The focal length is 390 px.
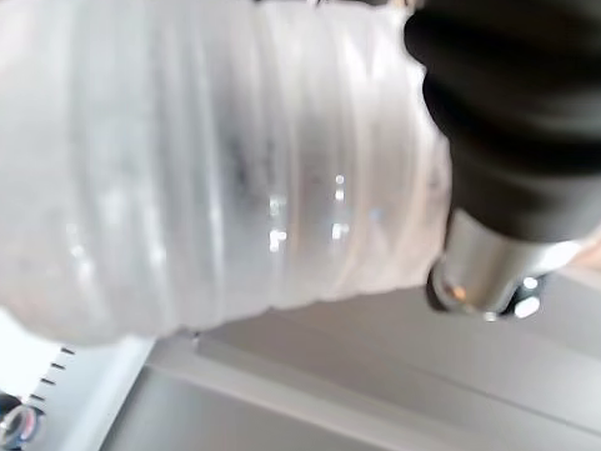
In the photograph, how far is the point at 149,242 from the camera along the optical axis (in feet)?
0.296

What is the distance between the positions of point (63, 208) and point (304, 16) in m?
0.068

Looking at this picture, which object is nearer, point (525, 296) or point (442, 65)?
point (442, 65)

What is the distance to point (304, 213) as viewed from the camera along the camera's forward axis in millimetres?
98

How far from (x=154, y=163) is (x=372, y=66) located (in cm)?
5.5

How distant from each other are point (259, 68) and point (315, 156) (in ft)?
0.076

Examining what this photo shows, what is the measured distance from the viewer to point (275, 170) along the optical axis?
0.309ft

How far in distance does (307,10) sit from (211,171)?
4.5 centimetres

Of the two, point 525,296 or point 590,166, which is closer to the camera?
point 590,166

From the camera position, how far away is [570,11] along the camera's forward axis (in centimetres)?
4.3

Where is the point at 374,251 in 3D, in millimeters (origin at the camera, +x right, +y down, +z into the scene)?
(20, 7, 104)

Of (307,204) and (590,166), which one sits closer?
(590,166)

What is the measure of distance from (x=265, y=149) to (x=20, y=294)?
2.54 inches

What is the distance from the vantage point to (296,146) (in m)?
0.094

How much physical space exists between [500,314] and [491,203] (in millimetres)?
46

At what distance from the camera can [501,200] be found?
67 millimetres

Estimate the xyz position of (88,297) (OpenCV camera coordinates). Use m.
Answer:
(-0.048, 0.017, 0.094)

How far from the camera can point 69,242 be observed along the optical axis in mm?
88

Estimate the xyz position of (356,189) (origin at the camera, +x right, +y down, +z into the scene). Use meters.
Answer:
(0.014, -0.009, 0.098)

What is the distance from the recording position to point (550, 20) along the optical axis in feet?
0.147

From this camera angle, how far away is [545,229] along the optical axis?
7.0cm
